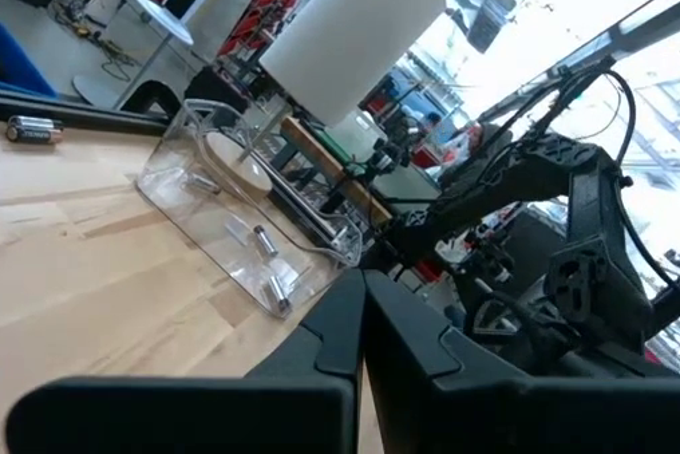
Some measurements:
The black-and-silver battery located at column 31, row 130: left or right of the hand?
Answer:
left
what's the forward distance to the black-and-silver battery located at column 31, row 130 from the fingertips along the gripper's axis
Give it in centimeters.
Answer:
28.9
